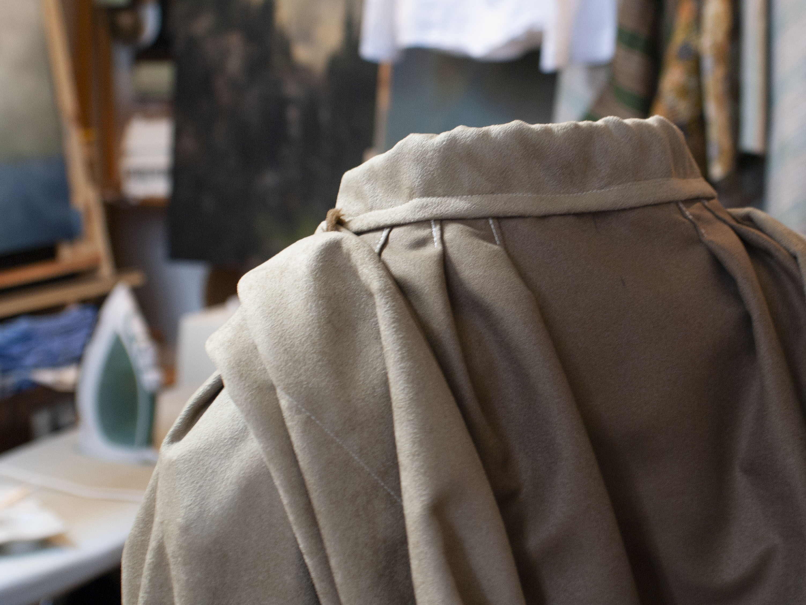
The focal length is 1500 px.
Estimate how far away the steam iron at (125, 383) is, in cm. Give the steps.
Opposite edges: (127, 285), (113, 460)
Physical size parallel to the image plane ≈ 28.2 cm
Apparent size = √((127 - 113)² + (460 - 285)²) = 176 px
Depth = focal length × physical size / apparent size = 1500 × 28.2 / 176 = 240.3 cm
